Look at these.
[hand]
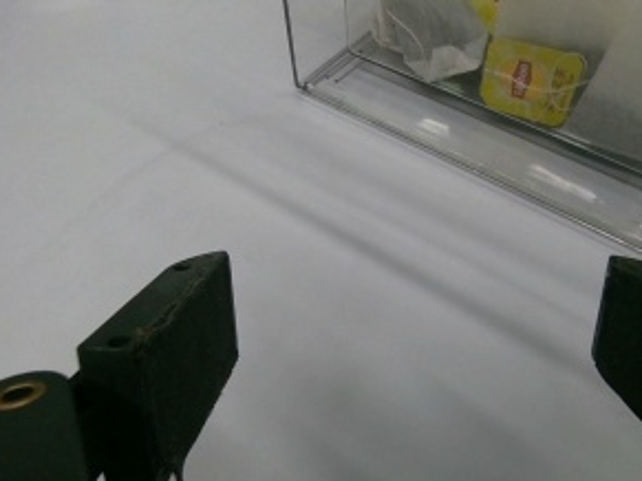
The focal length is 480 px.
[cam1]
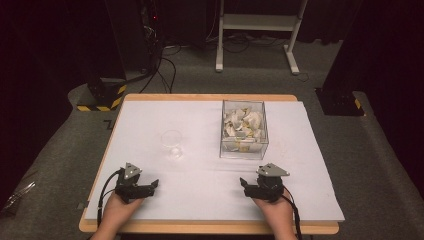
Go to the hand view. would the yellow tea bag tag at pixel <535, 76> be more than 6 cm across No
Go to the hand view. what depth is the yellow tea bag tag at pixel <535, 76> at Around 16.2 cm.
